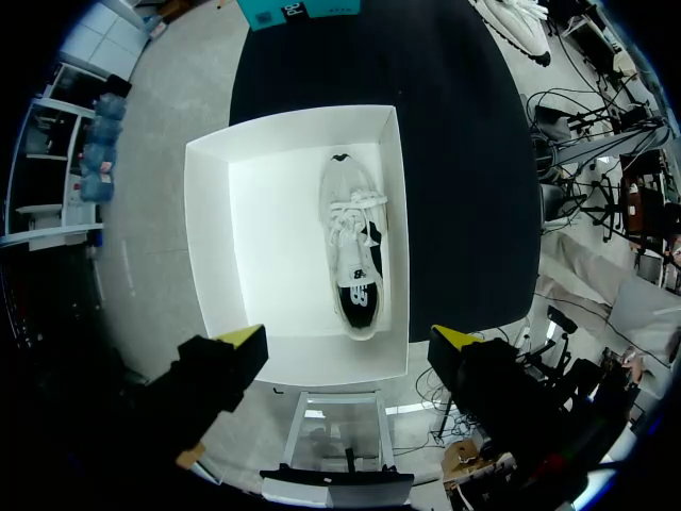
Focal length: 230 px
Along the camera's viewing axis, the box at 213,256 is thirty-three centimetres out.
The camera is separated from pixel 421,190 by thirty-nine centimetres.
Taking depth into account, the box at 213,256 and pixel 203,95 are one hundred fifty-two centimetres apart.
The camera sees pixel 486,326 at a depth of forty-two centimetres.
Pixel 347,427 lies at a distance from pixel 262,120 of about one hundred fifty-three centimetres.
